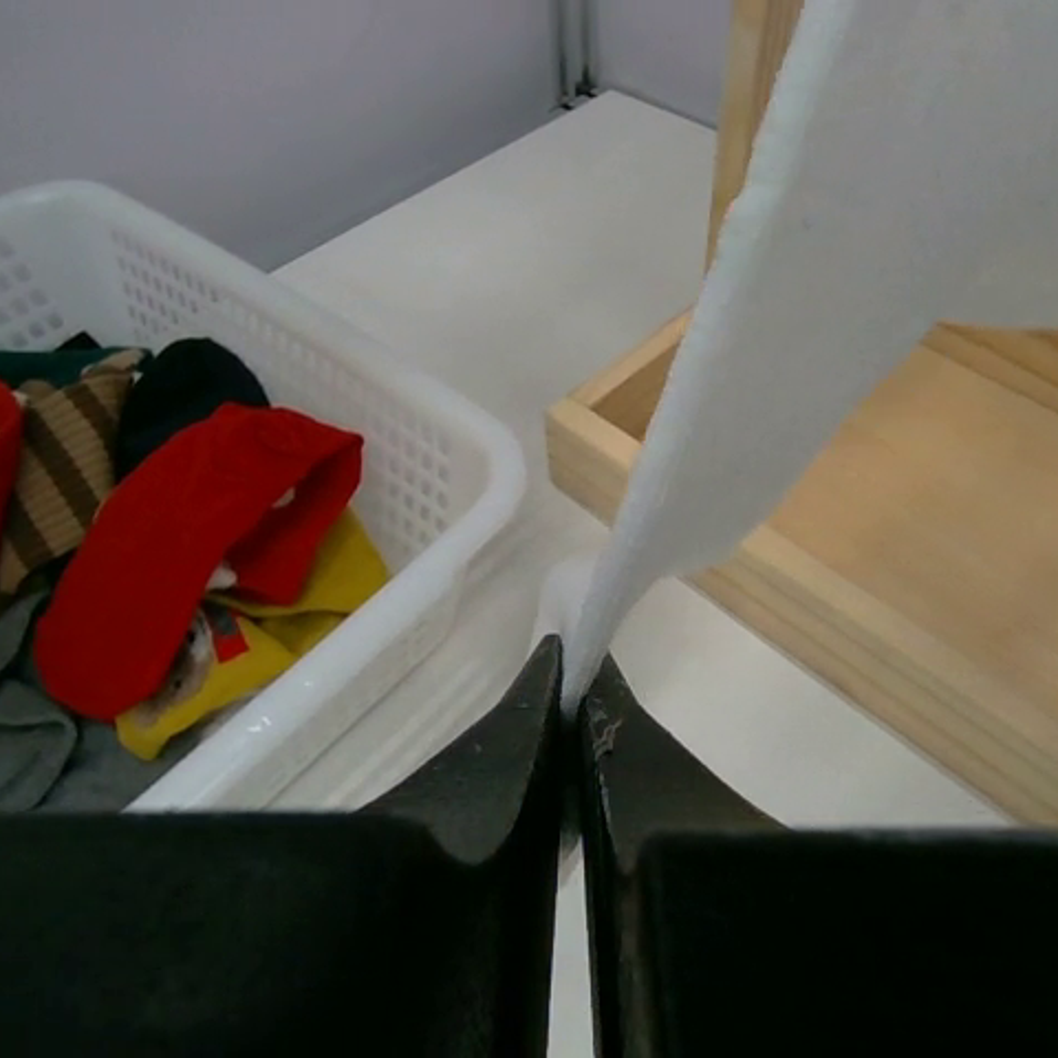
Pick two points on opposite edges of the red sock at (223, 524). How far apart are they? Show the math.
Physical size ≈ 15.3 cm
Edge pixels: (37, 649), (356, 436)
Apparent size = sqrt((356 - 37)^2 + (649 - 436)^2) = 384 px
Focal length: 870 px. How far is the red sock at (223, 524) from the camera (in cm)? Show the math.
Distance from the camera = focal length * physical size / apparent size = 870 * 15.3 / 384 = 34.7 cm
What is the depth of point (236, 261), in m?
0.394
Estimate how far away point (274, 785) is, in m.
0.326
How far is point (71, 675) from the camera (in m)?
0.333
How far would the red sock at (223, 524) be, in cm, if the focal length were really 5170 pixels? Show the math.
Distance from the camera = focal length * physical size / apparent size = 5170 * 15.3 / 384 = 206.0 cm
